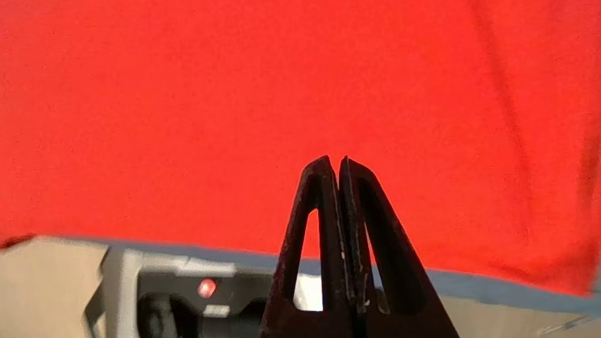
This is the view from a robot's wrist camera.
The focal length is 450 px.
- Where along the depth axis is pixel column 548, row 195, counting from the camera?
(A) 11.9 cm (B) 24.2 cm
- B
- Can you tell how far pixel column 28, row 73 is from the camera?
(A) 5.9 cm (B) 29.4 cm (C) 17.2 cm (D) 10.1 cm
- B
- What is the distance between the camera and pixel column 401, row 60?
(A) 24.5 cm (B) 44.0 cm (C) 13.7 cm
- A
